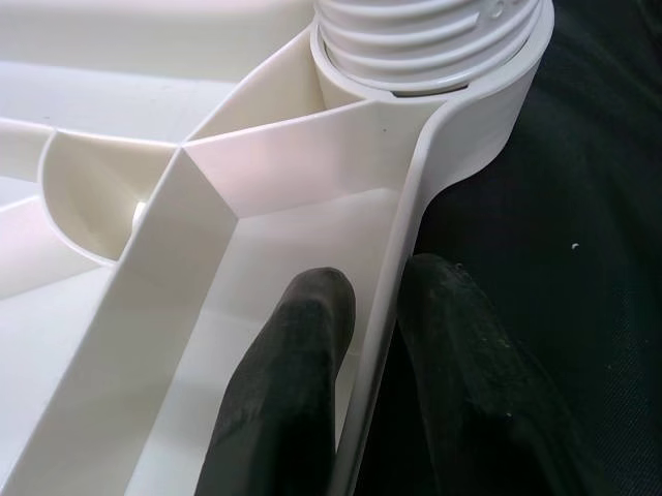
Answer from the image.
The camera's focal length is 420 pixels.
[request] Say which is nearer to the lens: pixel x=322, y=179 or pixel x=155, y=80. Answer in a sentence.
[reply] The nearer one is pixel x=322, y=179.
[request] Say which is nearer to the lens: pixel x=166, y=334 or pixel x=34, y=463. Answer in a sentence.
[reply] The nearer one is pixel x=34, y=463.
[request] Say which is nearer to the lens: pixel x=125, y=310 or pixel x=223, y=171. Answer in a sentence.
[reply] The nearer one is pixel x=125, y=310.
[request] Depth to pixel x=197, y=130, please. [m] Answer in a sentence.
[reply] Pixel x=197, y=130 sits about 0.116 metres away.
